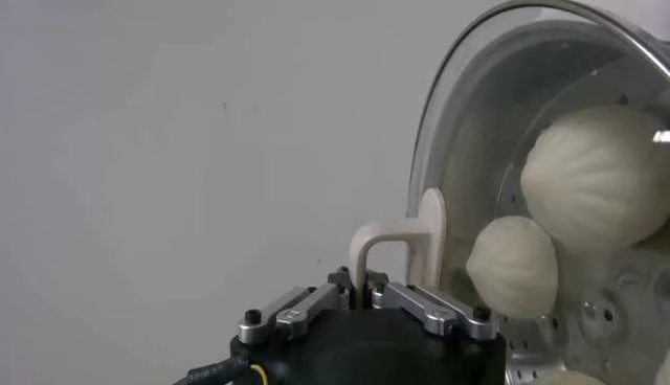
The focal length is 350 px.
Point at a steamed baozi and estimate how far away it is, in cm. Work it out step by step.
Pixel: (510, 266)
Edges: (511, 217), (511, 316)
Size in the image = 316 − 217 = 99 px
Actual size ≈ 7.3 cm
Depth = focal length × actual size / size in the image = 350 × 7.3 / 99 = 25.8 cm
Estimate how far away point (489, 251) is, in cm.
25.2
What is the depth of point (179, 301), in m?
0.53
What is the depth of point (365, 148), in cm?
50.1
